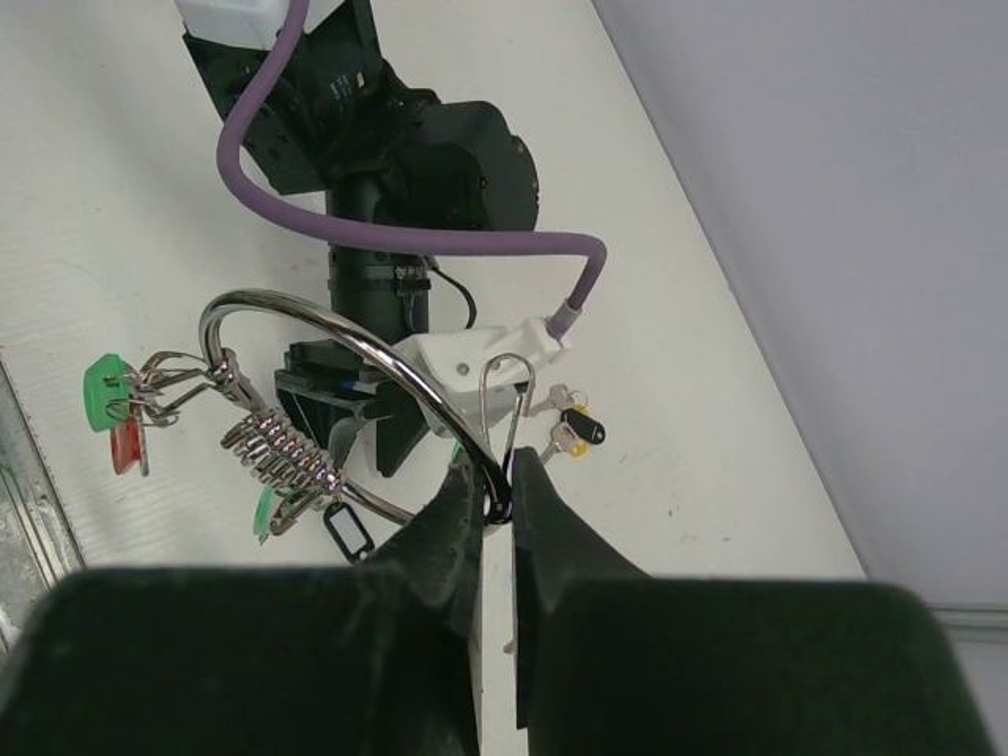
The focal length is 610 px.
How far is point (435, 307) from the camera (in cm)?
52.3
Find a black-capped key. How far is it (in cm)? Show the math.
Pixel: (586, 426)
Edges: (567, 407), (601, 442)
Size in pixels = sqrt((601 - 567)^2 + (442 - 407)^2) = 49 px
Actual size ≈ 4.5 cm
Distance from the camera = focal length * actual size / size in pixels = 610 * 4.5 / 49 = 56.0 cm
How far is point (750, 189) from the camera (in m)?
0.731
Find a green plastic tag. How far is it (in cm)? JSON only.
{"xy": [114, 389], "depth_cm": 17.7}
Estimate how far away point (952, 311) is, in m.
0.618
